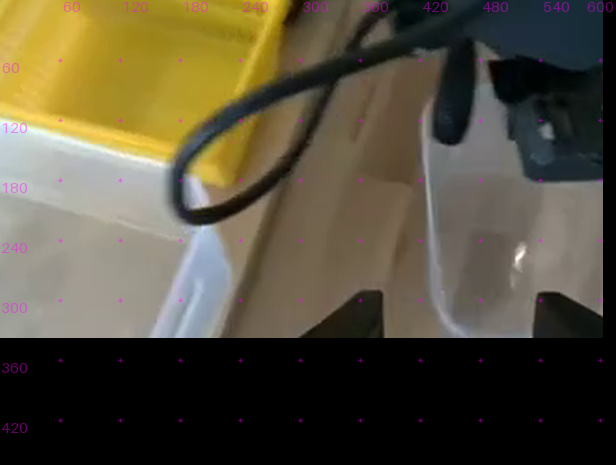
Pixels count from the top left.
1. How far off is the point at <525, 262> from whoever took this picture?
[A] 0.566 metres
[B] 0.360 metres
[B] 0.360 metres
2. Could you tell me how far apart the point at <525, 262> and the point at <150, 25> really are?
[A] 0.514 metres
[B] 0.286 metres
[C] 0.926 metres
[B] 0.286 metres
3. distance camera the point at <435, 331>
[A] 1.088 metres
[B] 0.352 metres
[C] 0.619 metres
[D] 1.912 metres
[B] 0.352 metres
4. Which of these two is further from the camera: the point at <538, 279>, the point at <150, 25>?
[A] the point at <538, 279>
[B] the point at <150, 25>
[B] the point at <150, 25>
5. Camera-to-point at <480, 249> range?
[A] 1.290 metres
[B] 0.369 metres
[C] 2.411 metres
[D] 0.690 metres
[B] 0.369 metres
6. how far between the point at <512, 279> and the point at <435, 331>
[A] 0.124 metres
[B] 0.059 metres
[B] 0.059 metres
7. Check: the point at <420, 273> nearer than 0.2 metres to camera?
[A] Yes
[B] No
[B] No
